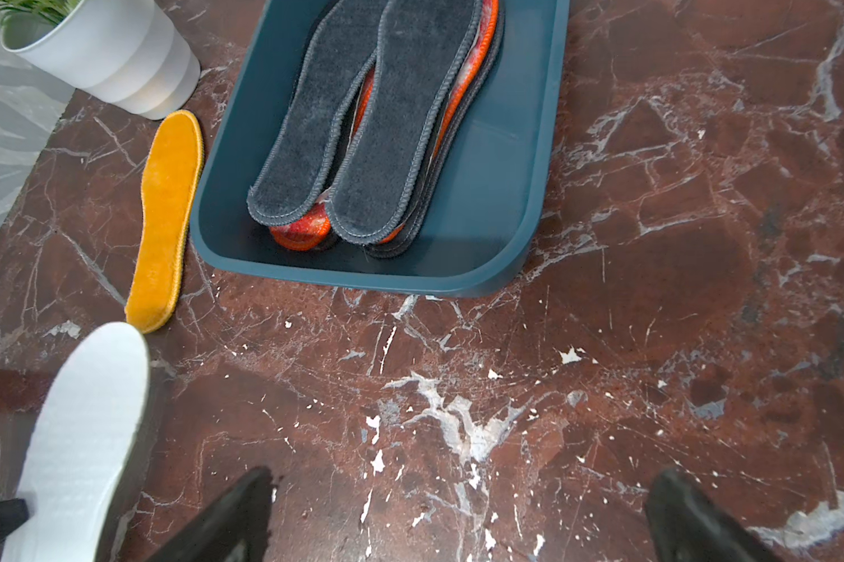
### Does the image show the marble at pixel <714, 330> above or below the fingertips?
Above.

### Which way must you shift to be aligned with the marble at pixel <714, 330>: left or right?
right

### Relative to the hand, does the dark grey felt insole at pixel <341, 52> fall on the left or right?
left

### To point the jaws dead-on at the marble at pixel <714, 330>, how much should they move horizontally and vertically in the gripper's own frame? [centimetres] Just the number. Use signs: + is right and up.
(14.7, -3.9)

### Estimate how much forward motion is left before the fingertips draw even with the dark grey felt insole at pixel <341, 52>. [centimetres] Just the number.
30.1

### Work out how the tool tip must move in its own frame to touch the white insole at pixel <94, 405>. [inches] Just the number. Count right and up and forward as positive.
(-11.3, -5.3, 6.2)

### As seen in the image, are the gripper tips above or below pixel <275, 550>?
Above.

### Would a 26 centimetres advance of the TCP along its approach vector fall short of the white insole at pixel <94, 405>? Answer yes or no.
No.

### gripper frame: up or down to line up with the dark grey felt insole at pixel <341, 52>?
up

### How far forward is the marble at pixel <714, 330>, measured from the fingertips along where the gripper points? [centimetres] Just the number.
11.9

